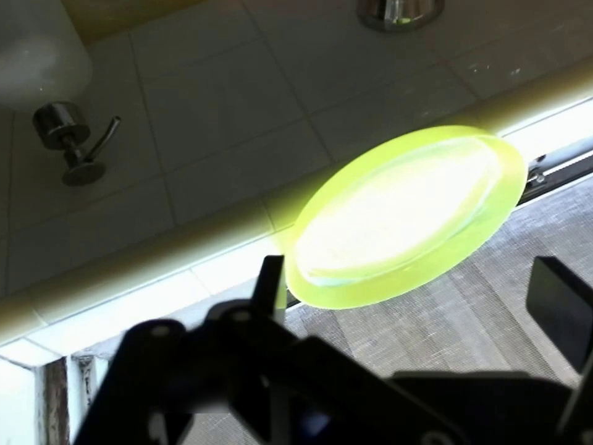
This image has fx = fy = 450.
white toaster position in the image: Not visible
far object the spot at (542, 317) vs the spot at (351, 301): spot at (351, 301)
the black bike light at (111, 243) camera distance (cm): Not visible
